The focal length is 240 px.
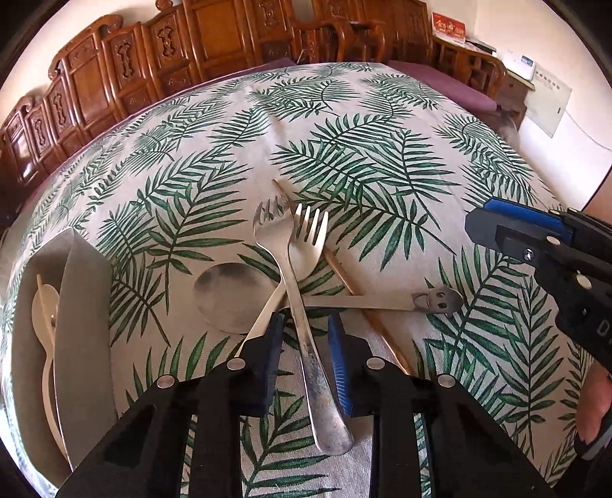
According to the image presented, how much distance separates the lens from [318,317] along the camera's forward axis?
5.10 inches

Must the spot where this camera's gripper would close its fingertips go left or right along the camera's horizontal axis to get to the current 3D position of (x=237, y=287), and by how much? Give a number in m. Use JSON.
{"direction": "left", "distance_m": 0.042}

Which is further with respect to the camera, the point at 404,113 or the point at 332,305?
the point at 404,113

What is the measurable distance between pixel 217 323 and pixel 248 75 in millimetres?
512

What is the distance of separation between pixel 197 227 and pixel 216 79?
1.000 metres

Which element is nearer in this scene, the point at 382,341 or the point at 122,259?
the point at 382,341

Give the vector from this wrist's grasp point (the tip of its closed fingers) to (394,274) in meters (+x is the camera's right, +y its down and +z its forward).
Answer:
(0.056, -0.026, 0.010)

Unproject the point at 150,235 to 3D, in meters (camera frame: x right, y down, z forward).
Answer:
(-0.133, -0.021, 0.169)

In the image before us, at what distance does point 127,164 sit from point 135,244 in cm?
17.8

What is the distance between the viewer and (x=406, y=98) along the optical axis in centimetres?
28.7

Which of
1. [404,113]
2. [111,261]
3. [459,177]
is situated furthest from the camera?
[404,113]

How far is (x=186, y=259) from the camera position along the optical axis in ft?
0.507

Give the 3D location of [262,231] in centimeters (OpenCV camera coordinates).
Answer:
(-2.6, -1.8, 14.3)

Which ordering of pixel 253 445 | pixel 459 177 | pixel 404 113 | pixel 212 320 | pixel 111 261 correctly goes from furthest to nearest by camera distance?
pixel 404 113 > pixel 459 177 > pixel 111 261 > pixel 212 320 > pixel 253 445

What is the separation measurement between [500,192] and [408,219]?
13.5 cm

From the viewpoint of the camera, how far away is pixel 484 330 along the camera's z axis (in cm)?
11.6

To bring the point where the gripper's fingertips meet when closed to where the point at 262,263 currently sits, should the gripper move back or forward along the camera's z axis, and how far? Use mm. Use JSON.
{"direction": "forward", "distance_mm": 19}

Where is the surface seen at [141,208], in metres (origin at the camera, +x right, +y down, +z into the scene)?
(-0.160, -0.050, 0.185)

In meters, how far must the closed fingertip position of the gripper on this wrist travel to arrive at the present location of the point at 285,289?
0.022

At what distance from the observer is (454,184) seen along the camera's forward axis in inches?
7.12

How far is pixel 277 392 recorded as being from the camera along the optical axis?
0.110 meters

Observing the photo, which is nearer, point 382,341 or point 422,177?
point 382,341

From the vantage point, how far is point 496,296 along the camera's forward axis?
0.125 m

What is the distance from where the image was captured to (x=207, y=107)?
0.302 m

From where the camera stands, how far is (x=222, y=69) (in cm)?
74.6

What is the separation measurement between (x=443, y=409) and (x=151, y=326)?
166 millimetres

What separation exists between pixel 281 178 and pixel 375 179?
8.0cm
